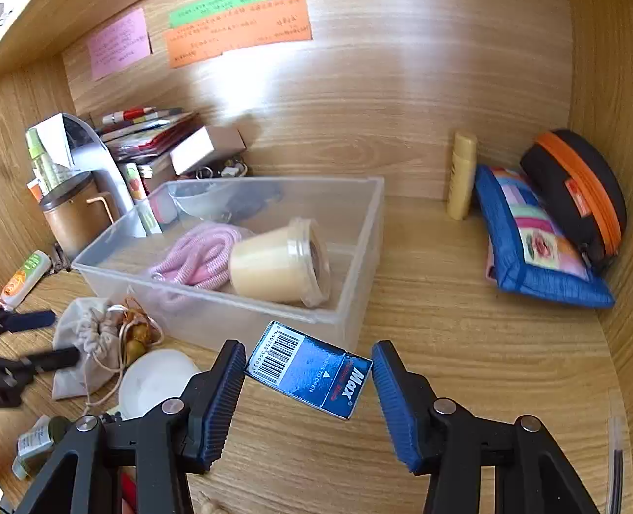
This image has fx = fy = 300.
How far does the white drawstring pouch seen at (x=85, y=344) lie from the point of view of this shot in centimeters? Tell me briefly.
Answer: I'd estimate 17.5 centimeters.
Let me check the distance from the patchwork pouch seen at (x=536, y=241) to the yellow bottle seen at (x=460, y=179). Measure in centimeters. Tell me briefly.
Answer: They're about 12.9 centimeters apart.
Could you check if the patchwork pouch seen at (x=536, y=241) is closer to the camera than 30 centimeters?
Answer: Yes
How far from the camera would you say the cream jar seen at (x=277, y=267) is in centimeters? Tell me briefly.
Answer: I'd estimate 21.1 centimeters.
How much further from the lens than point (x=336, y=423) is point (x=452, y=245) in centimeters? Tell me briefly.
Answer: Looks like 13.0 centimeters.
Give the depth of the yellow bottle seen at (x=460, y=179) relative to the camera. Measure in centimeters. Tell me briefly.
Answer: The yellow bottle seen at (x=460, y=179) sits about 30.2 centimeters away.
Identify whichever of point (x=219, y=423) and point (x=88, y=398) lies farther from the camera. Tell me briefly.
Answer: Point (x=88, y=398) is further away.
